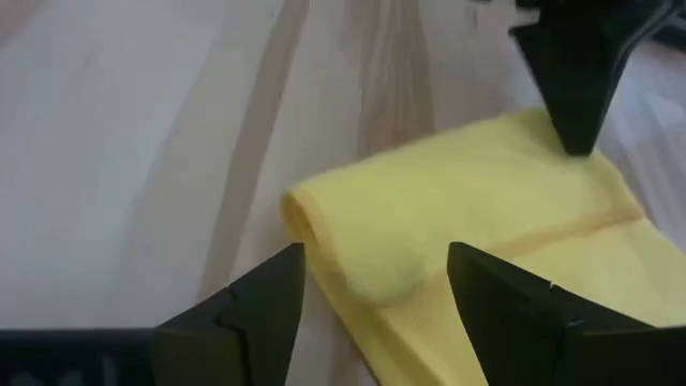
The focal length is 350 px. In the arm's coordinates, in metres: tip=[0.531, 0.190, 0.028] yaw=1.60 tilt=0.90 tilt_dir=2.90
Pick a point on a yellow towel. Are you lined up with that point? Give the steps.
Yellow towel: pixel (482, 187)
Spot straight below the gripper: (358, 267)
Offset right in the image ≈ 0.061 m
Offset up in the image ≈ 0.042 m
Image right, in the arm's axes = (cos(yaw), sin(yaw)) = (cos(1.60), sin(1.60)) = (-0.029, 1.000)
Image up, in the arm's axes = (-sin(yaw), cos(yaw)) = (-1.000, -0.029)
Move = offset right × image right + offset up × image up = 0.061 × (-0.029, 1.000) + 0.042 × (-1.000, -0.029) = (-0.044, 0.060) m
Goal = tip + move = (0.531, 0.190) + (-0.044, 0.060) = (0.487, 0.250) m
Length of the move = √((-0.044)² + 0.060²) = 0.074 m
Lined up (within 0.02 m)? 0.074 ≥ 0.02, so no
